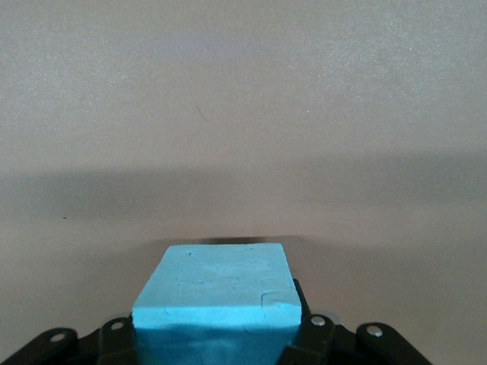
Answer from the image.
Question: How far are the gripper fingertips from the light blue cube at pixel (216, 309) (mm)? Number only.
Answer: 60

